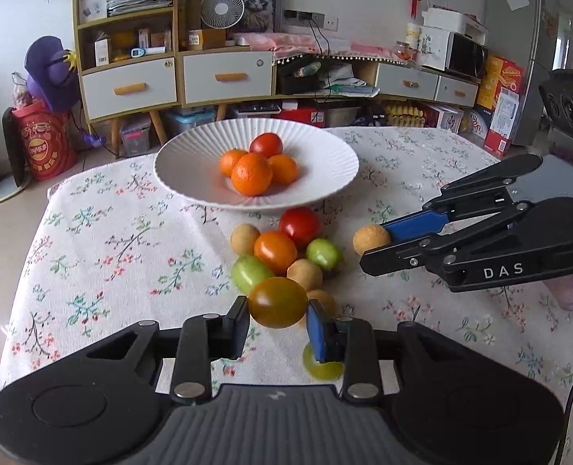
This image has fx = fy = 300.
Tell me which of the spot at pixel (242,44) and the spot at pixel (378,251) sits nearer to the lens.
spot at pixel (378,251)
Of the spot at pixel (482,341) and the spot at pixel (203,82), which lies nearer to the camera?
spot at pixel (482,341)
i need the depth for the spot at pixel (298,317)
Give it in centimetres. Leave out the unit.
14.9
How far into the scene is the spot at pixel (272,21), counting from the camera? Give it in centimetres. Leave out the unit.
113.7
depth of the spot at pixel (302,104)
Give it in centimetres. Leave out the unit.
125.2
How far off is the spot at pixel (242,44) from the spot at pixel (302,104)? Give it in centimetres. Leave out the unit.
39.1
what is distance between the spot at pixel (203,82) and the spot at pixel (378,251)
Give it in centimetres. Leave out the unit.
107.2
